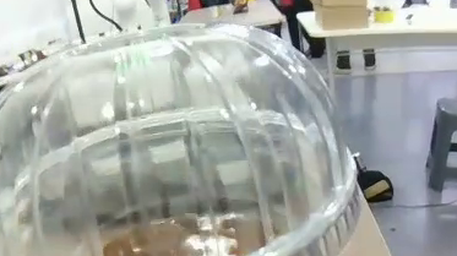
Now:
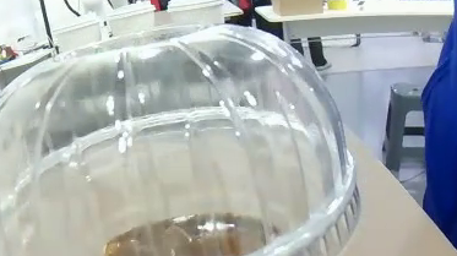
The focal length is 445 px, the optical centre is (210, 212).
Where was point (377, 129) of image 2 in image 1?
[421, 143]
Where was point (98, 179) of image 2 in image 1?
moved
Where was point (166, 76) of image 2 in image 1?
moved
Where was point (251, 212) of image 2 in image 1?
moved
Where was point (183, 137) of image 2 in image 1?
moved
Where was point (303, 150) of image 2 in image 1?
moved
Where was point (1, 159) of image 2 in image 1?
moved
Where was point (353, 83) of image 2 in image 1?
[398, 87]
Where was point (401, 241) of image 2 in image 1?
out of view
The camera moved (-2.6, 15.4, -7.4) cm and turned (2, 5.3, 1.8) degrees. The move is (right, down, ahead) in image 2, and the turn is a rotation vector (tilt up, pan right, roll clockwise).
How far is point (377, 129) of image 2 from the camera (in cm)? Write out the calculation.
Match in image 1: (421, 143)
Lens distortion: too large to triangulate
Depth ≈ 278.0 cm
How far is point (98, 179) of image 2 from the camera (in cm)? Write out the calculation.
Match in image 1: it moved, so can't triangulate
Depth ≈ 8.5 cm
